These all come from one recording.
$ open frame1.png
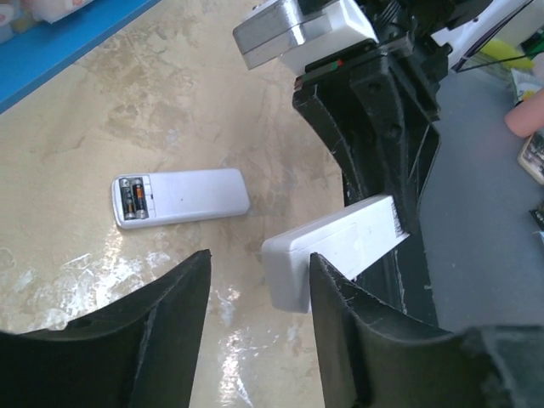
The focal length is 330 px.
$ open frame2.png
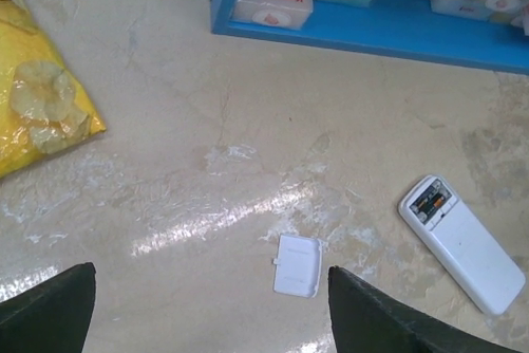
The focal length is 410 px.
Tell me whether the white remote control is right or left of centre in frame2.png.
Right
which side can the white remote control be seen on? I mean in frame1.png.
Left
